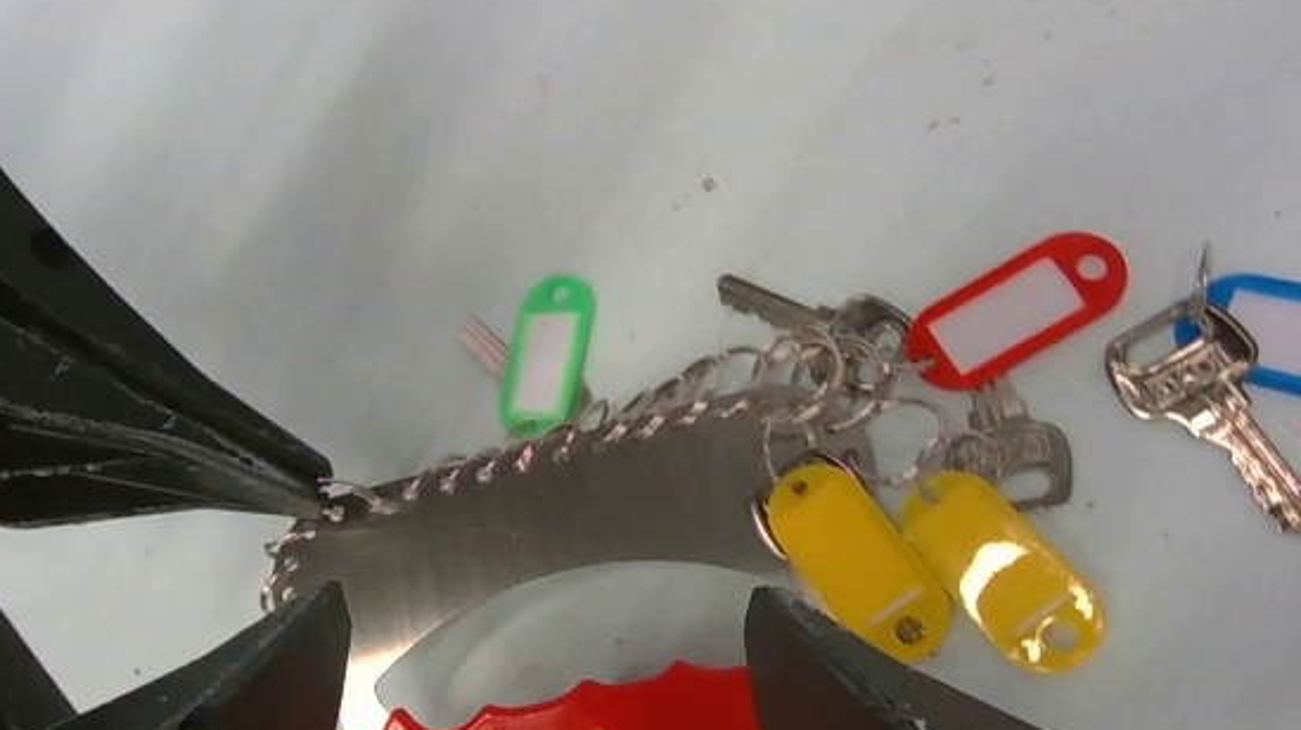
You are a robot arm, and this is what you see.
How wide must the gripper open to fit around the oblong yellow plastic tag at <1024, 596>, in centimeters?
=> About 2.2cm.
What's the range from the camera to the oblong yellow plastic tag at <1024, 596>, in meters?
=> About 0.190m.
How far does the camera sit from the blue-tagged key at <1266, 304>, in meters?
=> About 0.188m.
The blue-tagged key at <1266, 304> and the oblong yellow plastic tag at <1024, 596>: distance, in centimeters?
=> About 7.7cm.
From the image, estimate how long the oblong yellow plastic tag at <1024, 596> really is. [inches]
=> About 1.9in.
